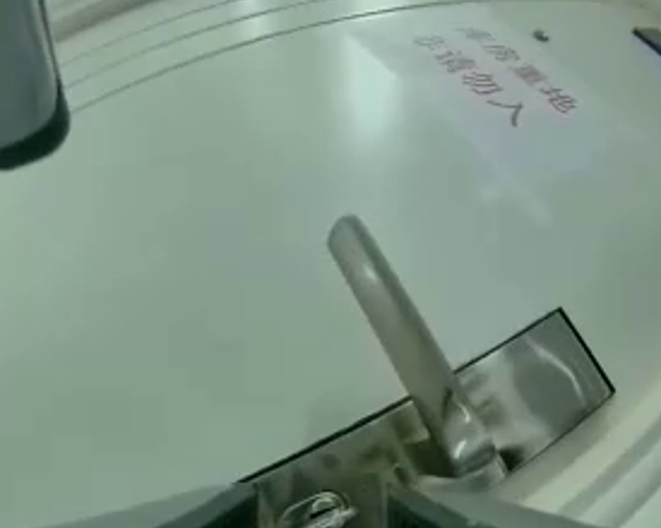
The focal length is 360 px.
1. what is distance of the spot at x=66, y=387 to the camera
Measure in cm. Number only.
20.0
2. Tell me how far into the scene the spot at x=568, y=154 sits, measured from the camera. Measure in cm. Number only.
31.6
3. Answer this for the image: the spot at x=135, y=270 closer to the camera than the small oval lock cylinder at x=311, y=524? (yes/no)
No
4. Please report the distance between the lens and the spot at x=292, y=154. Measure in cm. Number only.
30.6
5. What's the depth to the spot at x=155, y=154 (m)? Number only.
0.313
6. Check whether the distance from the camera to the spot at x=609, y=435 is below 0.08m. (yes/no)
No
